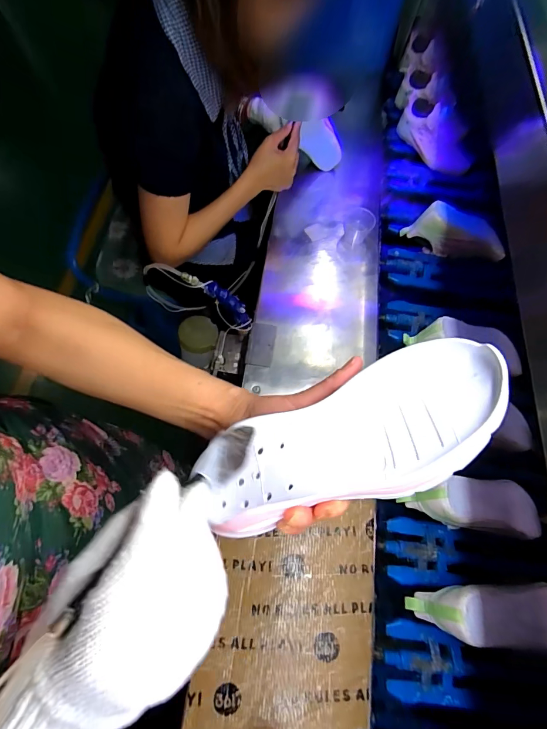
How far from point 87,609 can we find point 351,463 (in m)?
0.169

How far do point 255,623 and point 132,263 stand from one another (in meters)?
0.859

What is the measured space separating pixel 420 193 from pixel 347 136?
337mm

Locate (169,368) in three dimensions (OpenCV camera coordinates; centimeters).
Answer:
(-9.1, 0.3, 32.3)

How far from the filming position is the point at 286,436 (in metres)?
0.283

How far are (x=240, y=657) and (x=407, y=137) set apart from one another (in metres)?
1.033

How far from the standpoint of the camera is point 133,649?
171mm

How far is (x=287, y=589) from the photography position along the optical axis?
51.7 cm

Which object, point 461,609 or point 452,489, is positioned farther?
point 452,489

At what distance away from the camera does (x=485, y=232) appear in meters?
0.737

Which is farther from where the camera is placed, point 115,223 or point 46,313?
point 115,223

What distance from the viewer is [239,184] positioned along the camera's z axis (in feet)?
2.118

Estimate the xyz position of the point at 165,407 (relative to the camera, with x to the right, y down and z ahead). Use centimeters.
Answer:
(-9.5, 3.7, 32.4)

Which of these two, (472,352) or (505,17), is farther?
(505,17)

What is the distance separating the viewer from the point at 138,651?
0.173 m

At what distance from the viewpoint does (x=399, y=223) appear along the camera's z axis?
0.810 meters

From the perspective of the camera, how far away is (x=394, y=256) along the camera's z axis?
76.9 cm

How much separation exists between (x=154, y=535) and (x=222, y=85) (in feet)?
2.149

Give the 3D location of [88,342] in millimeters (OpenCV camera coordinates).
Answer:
(-154, -18, 308)

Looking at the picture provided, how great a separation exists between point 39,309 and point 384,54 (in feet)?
3.206

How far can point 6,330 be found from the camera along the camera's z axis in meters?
0.288

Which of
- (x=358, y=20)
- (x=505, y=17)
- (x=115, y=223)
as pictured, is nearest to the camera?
(x=505, y=17)

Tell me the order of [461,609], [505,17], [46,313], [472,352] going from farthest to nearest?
1. [505,17]
2. [461,609]
3. [46,313]
4. [472,352]
